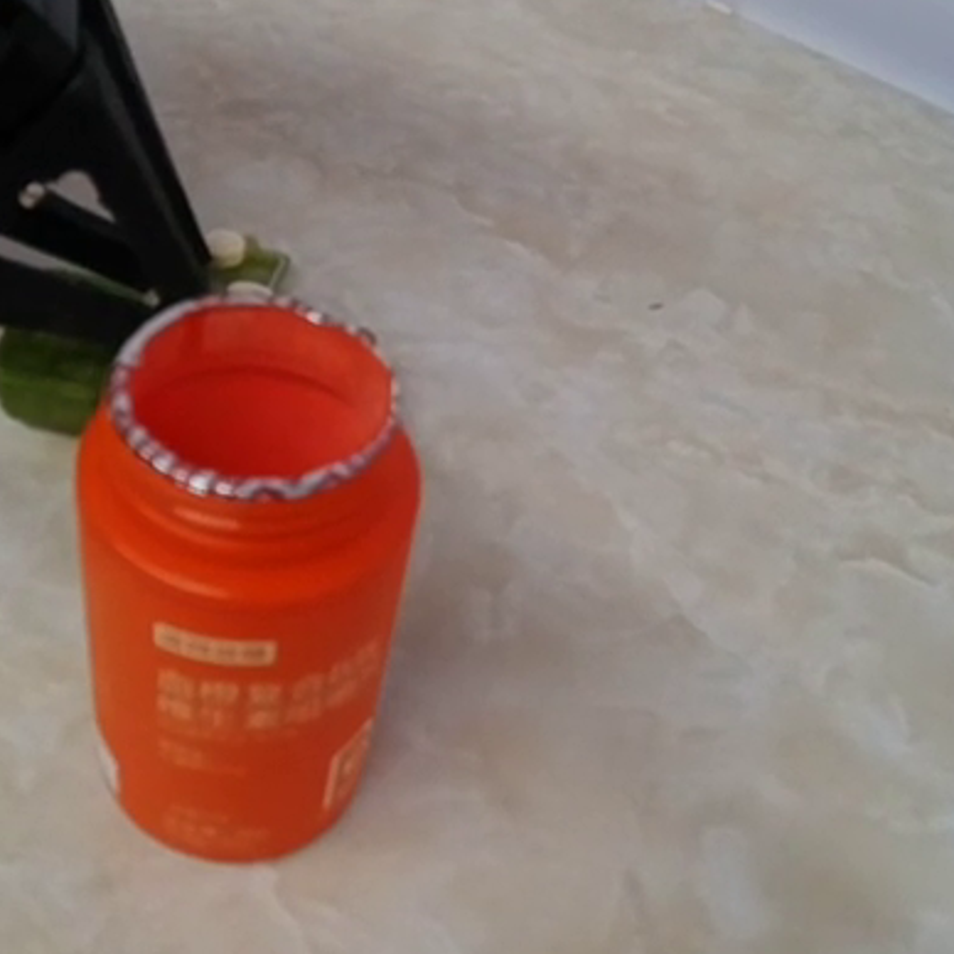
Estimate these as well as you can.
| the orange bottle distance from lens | 180 mm |
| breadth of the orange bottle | 48 mm |
